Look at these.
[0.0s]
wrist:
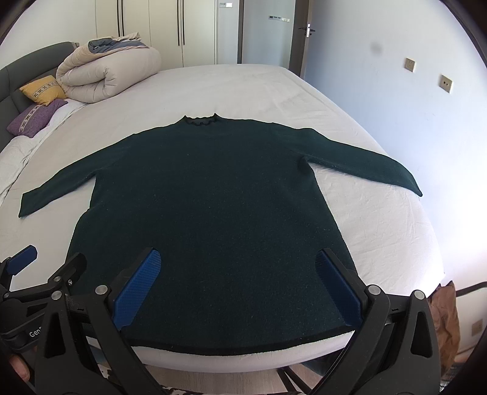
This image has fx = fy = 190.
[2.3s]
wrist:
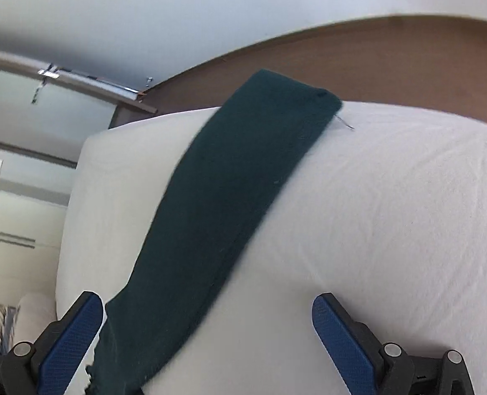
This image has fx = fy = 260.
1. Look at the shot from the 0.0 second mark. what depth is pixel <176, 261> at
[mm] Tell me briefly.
From the lens, pixel <176, 261> is about 319 mm away.
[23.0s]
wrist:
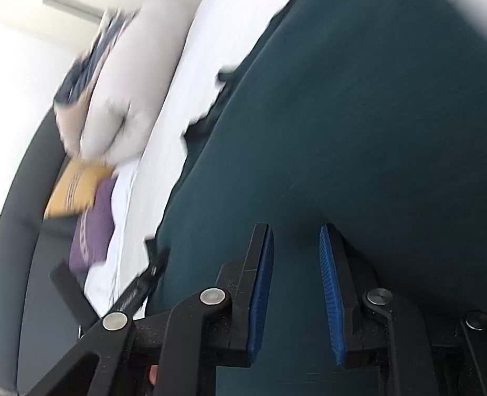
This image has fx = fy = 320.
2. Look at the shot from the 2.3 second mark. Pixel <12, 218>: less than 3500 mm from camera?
Yep.
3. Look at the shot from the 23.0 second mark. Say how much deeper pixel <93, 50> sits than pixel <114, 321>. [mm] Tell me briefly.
The depth of pixel <93, 50> exceeds that of pixel <114, 321> by 1042 mm.
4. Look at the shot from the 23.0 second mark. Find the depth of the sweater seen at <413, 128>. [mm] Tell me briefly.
Along the camera's viewing axis, the sweater seen at <413, 128> is 101 mm out.
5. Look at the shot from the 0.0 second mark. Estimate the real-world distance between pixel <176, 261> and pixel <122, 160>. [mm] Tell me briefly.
Between pixel <176, 261> and pixel <122, 160>, the distance is 412 mm.
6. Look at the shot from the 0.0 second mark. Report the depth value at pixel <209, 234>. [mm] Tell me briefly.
Along the camera's viewing axis, pixel <209, 234> is 358 mm out.
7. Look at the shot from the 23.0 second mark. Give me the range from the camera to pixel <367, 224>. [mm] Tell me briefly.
From the lens, pixel <367, 224> is about 108 mm away.
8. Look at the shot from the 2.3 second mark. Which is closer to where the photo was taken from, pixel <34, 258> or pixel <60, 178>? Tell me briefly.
Of pixel <60, 178> and pixel <34, 258>, the one nearer the lens is pixel <34, 258>.
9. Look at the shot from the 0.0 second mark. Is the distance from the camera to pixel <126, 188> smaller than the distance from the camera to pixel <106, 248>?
Nope.
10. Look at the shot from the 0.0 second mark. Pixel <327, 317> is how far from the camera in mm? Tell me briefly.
Looking through the camera, pixel <327, 317> is about 244 mm away.
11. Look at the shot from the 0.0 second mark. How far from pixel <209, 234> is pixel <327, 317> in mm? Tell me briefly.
Pixel <209, 234> lies at a distance from pixel <327, 317> of about 271 mm.
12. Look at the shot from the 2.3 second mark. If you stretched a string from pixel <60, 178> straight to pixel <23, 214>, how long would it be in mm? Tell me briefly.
Pixel <60, 178> and pixel <23, 214> are 760 mm apart.
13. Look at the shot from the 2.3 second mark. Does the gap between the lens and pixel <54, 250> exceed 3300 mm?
Nope.
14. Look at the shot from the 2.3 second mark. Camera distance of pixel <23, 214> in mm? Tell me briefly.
Pixel <23, 214> is at a depth of 1790 mm.
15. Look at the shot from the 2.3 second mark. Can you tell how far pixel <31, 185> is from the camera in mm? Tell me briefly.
From the lens, pixel <31, 185> is about 2200 mm away.
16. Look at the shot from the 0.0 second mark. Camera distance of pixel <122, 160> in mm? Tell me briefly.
Pixel <122, 160> has a depth from the camera of 523 mm.
